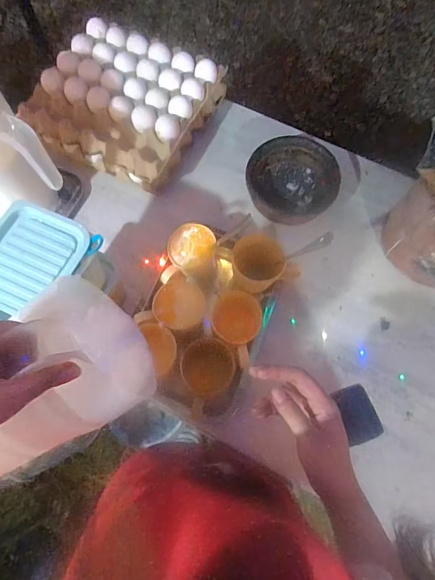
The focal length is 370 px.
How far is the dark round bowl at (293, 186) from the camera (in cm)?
67.3
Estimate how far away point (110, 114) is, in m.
0.658
